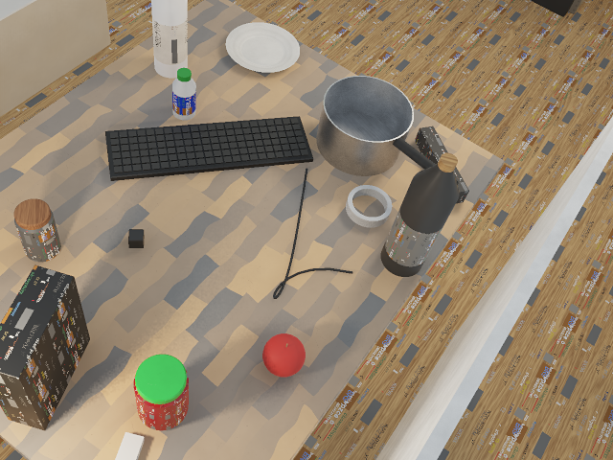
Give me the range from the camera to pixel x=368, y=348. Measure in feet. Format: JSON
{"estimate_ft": 4.2}
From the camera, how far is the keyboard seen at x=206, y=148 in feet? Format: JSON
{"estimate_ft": 4.8}
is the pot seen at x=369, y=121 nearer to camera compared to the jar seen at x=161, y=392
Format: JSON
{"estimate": false}
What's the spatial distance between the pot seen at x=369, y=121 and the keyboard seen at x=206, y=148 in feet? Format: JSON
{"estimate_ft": 1.3}
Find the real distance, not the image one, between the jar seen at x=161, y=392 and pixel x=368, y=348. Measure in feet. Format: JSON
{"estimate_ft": 1.4}
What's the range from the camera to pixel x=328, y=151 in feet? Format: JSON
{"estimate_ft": 4.9}
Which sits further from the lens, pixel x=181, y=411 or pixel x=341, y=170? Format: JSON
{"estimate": "pixel x=341, y=170"}
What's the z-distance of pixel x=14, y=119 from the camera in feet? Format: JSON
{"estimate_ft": 7.9}
